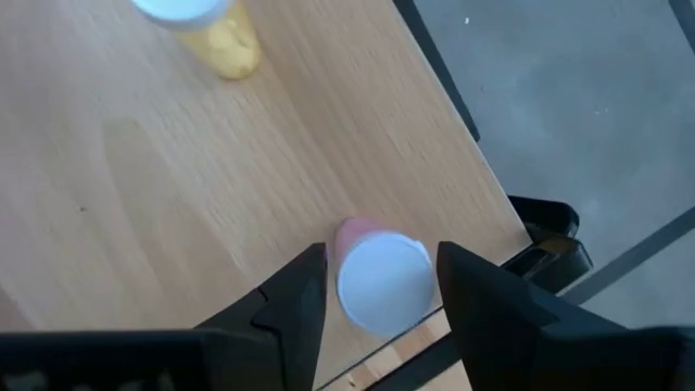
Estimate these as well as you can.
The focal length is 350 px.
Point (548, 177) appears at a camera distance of 123.0 cm.
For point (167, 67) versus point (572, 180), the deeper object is point (572, 180).
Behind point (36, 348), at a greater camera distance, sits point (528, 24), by 116.2 cm.
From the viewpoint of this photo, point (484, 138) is 120.0 cm away.
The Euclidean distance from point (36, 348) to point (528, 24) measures 145.3 cm.
